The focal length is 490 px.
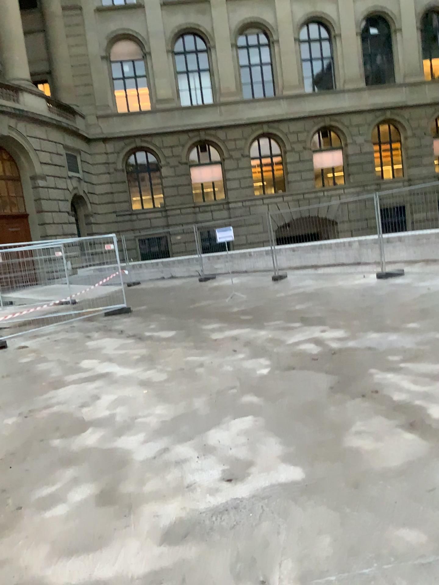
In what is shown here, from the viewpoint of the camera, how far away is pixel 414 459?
9.39 ft

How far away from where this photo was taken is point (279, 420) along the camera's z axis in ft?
12.3

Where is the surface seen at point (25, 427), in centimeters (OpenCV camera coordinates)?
(-175, 128, 438)

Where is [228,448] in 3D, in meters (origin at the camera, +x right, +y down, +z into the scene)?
(0.07, 1.12, 3.37)

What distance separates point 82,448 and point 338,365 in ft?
8.57

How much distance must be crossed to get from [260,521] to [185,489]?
1.91 ft

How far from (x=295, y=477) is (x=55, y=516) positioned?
4.56ft

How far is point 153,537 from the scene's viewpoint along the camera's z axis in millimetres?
2428

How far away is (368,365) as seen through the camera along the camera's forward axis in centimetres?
478

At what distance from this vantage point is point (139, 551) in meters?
2.33

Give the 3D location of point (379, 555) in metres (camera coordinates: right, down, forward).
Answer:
(0.69, 1.15, 2.07)

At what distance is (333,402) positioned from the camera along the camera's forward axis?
157 inches

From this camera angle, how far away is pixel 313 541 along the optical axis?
7.29 feet

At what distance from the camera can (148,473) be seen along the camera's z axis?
3141mm

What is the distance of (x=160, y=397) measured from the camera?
4.77 m
